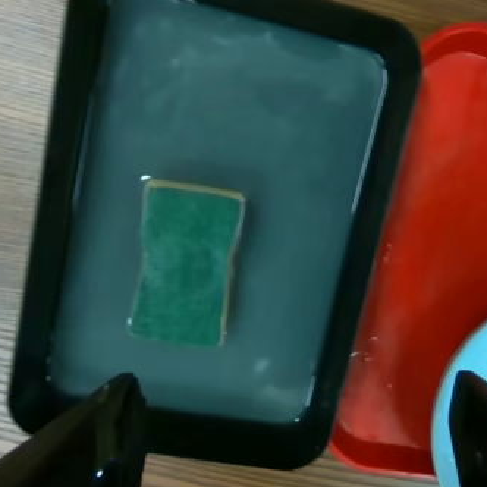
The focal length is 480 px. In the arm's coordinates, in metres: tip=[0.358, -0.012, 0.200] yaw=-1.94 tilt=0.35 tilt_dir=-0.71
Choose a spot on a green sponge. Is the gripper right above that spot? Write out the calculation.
Green sponge: at (188, 263)
Spot straight below the gripper: (257, 239)
Error right in the image ≈ -0.040 m
Error up in the image ≈ -0.009 m
Image right, in the arm's axes = (cos(yaw), sin(yaw)) = (cos(-1.94), sin(-1.94)) = (-0.361, -0.933)
Image up, in the arm's axes = (-sin(yaw), cos(yaw)) = (0.933, -0.361)
Move = error right · image right + error up · image up = -0.040 · (-0.361, -0.933) + (-0.009) · (0.933, -0.361) = (0.006, 0.041) m
New position = tip + move = (0.358, -0.012) + (0.006, 0.041) = (0.364, 0.029) m
Length of the move = √(0.006² + 0.041²) = 0.041 m
Lined up (within 0.02 m)? 0.041 ≥ 0.02, so no
